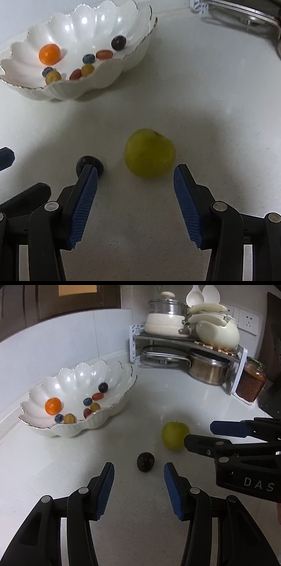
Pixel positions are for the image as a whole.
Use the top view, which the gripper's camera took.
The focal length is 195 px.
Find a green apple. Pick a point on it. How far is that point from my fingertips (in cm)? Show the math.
Where the fingertips would meet: pixel (137, 170), depth ≈ 12.9 cm
Green apple: pixel (150, 153), depth ≈ 16.7 cm
Ahead = object depth - fingertip depth = 16.7 - 12.9 = 3.8 cm
Right of the fingertips ≈ 1.2 cm
Down from the fingertips ≈ -0.5 cm
Straight-line distance = sqrt(ahead^2 + right^2 + down^2) = sqrt(3.8^2 + 1.2^2 + (-0.5)^2) = 4.0 cm
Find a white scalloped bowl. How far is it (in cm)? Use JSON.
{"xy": [101, 84], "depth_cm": 24.8}
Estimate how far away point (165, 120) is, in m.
0.239
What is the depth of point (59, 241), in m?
0.062
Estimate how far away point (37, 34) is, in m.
0.361
